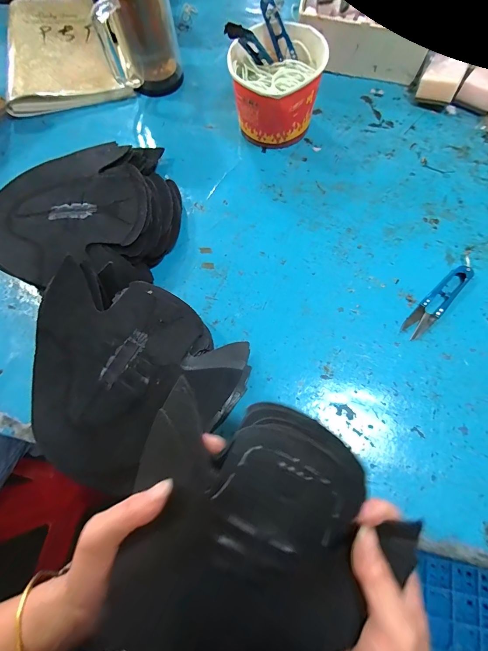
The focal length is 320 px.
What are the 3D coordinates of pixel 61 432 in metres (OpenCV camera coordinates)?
(-0.165, 0.096, 0.286)

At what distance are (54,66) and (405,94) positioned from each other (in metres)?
0.530

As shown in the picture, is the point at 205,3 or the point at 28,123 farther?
the point at 205,3

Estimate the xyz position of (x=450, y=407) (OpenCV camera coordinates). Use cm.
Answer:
(20.2, 8.1, 31.0)

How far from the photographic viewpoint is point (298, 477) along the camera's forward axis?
0.202m

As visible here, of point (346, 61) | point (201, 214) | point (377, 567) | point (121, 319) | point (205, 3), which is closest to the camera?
point (377, 567)

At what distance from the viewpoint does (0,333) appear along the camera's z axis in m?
0.354

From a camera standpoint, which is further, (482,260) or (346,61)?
(346,61)

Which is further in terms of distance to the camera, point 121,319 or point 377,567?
point 121,319

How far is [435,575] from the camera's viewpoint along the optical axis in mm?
612

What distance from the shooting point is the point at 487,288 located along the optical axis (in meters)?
0.348

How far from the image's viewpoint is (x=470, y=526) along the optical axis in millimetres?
277

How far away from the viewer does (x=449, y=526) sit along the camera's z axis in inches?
10.87

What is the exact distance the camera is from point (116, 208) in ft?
1.109

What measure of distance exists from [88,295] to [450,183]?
0.445m

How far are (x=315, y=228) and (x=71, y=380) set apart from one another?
31.2 centimetres

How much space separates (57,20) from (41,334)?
22.42 inches

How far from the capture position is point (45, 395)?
0.295 meters

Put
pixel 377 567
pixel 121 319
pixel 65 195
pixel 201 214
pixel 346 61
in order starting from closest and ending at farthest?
pixel 377 567 → pixel 121 319 → pixel 65 195 → pixel 201 214 → pixel 346 61

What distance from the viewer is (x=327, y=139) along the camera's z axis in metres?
0.433

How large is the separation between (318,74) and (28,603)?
21.65 inches

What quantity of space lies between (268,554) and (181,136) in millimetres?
493

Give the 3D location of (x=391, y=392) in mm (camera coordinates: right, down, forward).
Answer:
(147, 67, 316)
